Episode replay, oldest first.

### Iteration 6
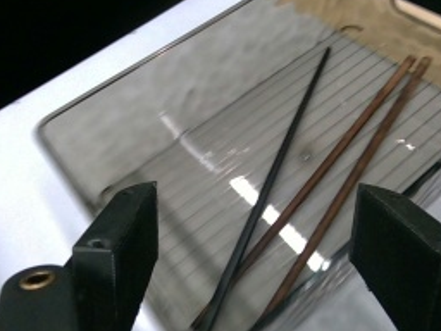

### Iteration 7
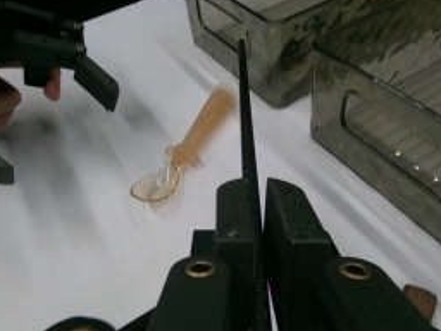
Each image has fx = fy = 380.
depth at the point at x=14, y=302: 8.9 inches.
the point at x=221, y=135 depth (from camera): 11.8 inches.
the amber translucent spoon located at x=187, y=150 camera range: 11.0 inches.
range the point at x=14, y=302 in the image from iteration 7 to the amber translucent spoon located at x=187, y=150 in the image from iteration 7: 5.9 inches.
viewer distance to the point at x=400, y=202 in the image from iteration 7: 8.9 inches.
